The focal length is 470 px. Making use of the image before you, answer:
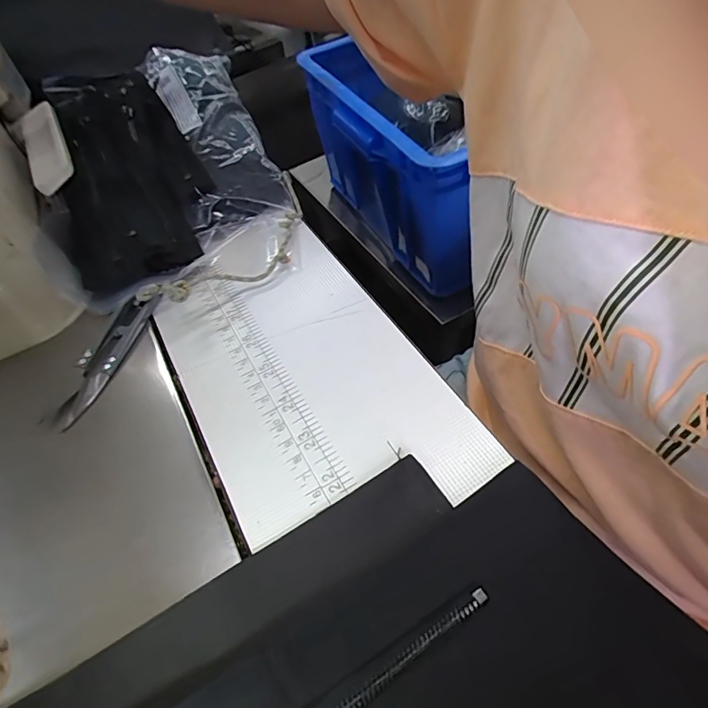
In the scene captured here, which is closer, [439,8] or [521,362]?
[439,8]

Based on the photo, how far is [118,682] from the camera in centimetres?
17.3

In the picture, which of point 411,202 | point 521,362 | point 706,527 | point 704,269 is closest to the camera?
point 704,269

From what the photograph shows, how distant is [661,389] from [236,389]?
0.20 m

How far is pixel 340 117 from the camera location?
0.59m

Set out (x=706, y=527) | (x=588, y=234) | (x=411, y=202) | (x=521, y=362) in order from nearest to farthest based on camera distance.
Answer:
(x=588, y=234)
(x=706, y=527)
(x=521, y=362)
(x=411, y=202)

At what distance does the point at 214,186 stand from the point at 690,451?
31.9 cm

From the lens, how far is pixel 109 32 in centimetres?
44.9

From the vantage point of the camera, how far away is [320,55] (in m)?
0.65

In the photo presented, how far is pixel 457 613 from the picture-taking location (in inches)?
6.75

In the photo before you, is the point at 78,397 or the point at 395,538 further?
the point at 78,397

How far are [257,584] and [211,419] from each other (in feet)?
0.28

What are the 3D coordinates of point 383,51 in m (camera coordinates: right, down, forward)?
(0.019, -0.198, 0.307)

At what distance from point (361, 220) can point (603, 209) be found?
1.876 ft

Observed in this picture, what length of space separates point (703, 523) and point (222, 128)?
0.41 meters

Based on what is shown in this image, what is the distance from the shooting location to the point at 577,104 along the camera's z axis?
0.19 metres

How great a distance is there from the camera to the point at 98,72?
0.43m

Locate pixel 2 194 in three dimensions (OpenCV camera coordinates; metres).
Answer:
(-0.200, -0.091, 0.268)

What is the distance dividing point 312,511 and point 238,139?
304 millimetres

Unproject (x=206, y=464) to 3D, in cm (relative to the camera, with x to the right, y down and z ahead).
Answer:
(-7.3, 5.5, 23.2)

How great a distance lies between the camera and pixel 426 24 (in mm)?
274

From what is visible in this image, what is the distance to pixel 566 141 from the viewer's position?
0.20 metres

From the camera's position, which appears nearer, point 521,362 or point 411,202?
point 521,362
